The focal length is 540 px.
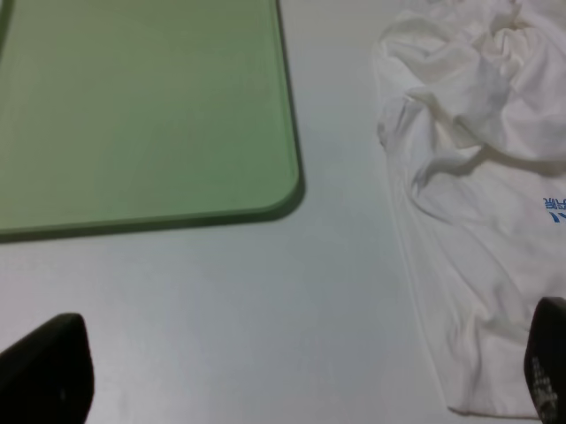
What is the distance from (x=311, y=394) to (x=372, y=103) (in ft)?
0.807

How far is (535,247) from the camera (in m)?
0.383

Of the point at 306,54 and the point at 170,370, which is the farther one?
the point at 306,54

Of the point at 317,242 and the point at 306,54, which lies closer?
the point at 317,242

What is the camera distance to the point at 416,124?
0.411 m

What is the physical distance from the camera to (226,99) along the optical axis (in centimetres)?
45.8

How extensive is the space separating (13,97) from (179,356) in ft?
0.897

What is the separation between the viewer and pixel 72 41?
495 mm

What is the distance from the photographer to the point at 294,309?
360 mm

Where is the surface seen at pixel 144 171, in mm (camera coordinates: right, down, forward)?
(-108, -29, 418)

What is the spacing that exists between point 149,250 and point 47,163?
11.6cm

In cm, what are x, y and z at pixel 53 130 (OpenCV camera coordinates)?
(-18.6, -6.4, 44.0)

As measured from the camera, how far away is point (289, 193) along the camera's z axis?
40.1 centimetres

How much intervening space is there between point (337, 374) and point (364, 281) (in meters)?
0.067

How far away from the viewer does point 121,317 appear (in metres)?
0.357

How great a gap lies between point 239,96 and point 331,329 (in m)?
0.217

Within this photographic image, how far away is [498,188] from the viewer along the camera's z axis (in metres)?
0.411

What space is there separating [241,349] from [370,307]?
3.51 inches

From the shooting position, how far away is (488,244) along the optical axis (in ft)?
1.250

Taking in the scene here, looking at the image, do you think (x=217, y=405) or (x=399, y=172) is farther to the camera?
(x=399, y=172)

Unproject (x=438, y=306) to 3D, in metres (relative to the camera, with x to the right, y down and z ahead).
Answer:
(0.104, 0.065, 0.362)
